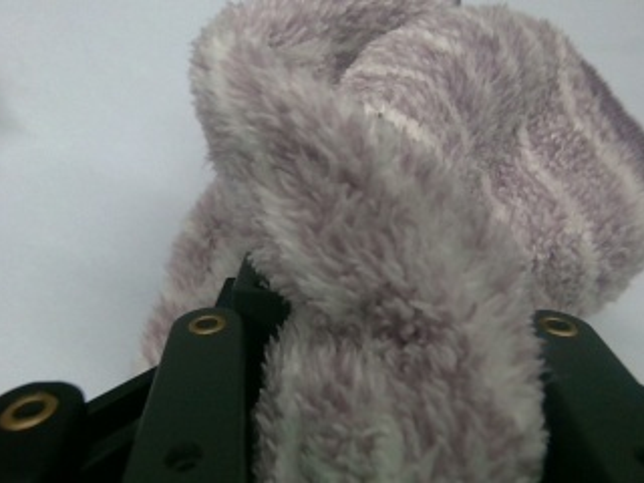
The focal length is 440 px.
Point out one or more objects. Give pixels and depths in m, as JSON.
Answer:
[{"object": "cloth", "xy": [419, 202], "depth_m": 0.068}]

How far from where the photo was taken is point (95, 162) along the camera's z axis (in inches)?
5.32

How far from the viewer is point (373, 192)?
67 mm

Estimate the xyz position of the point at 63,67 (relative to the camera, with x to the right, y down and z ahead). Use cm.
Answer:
(-9.2, -6.2, 15.4)

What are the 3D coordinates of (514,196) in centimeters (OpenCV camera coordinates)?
(4.5, -1.1, 10.3)

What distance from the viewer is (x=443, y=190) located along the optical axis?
0.070 m

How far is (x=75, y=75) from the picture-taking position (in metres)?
0.153

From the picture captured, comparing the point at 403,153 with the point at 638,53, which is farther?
the point at 638,53

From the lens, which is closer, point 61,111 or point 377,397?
point 377,397

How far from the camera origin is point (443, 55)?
9.0 centimetres

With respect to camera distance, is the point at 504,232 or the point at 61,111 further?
the point at 61,111

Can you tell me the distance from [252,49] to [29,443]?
0.068 metres

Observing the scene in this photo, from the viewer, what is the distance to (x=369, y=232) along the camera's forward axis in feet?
0.217

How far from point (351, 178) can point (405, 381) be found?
31 millimetres

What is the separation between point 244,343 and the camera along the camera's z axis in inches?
2.84

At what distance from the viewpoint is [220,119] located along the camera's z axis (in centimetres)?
7.5

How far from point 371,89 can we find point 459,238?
0.120 ft
